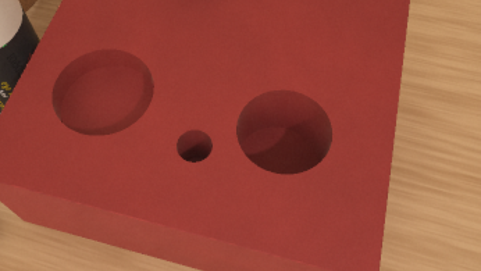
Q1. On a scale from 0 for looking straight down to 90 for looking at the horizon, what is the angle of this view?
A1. 27°.

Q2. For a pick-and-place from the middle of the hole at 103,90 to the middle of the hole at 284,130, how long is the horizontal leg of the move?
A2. 0.093 m.

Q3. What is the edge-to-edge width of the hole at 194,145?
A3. 0.017 m.

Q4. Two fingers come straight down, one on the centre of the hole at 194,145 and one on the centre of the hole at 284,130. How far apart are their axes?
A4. 0.043 m.

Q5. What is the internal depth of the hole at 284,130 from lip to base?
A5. 0.040 m.

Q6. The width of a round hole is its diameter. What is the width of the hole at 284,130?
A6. 0.046 m.

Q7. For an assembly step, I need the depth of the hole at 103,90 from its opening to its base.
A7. 0.015 m.

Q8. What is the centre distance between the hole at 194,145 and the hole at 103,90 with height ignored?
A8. 0.057 m.

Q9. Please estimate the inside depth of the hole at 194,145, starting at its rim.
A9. 0.032 m.

